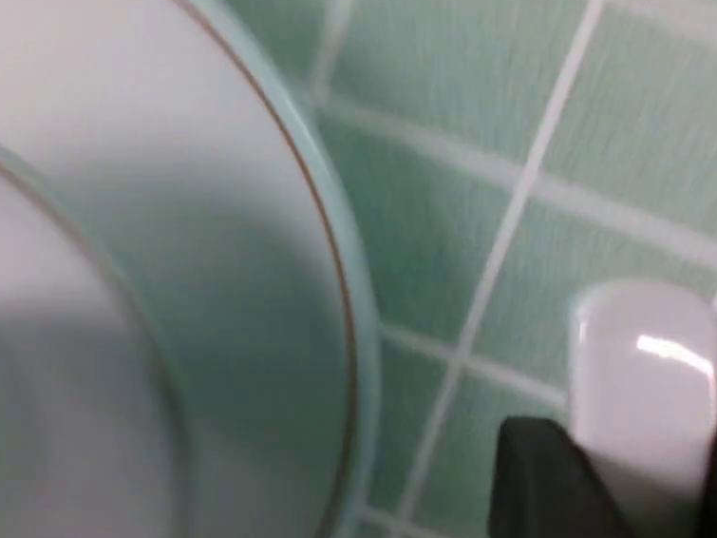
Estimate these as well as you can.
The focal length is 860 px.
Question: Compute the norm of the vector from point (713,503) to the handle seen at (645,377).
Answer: 16 mm

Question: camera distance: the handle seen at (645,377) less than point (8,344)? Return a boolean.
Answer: True

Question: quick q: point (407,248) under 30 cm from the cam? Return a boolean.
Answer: True

